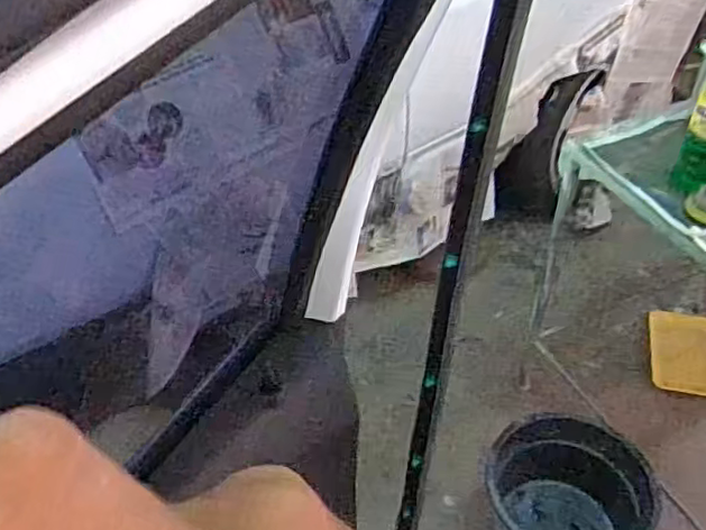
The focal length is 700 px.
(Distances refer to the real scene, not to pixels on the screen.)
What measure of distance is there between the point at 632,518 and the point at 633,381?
26.75 inches

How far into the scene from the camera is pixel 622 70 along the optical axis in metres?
2.237

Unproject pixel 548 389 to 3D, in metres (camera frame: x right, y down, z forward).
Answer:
(0.488, 0.310, 1.748)

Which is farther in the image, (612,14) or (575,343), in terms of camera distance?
(575,343)

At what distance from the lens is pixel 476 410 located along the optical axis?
1889mm

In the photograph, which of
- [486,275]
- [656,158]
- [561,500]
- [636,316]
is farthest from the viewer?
[486,275]

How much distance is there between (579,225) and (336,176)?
2.124 meters

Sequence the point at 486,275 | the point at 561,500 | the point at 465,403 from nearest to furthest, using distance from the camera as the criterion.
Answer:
the point at 561,500 < the point at 465,403 < the point at 486,275

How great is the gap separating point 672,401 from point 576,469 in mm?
557

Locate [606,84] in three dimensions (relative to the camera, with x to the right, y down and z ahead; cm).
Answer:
(81.2, -57.7, 223.9)

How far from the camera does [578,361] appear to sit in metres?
2.255

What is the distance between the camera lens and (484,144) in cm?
41.4

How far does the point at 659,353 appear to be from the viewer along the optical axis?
2129 mm

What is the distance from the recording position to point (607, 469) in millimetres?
1481

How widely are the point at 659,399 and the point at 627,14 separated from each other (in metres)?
1.133

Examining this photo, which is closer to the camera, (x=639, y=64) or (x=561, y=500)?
(x=561, y=500)

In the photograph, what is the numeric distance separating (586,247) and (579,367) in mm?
386

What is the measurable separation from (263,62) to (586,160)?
41.40 inches

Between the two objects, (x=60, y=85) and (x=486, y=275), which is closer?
(x=60, y=85)

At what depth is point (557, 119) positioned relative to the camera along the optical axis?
225.4cm

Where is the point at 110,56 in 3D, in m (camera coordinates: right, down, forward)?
(-0.053, -0.045, 0.153)

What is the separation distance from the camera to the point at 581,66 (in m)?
2.059

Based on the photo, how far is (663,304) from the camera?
2142 millimetres
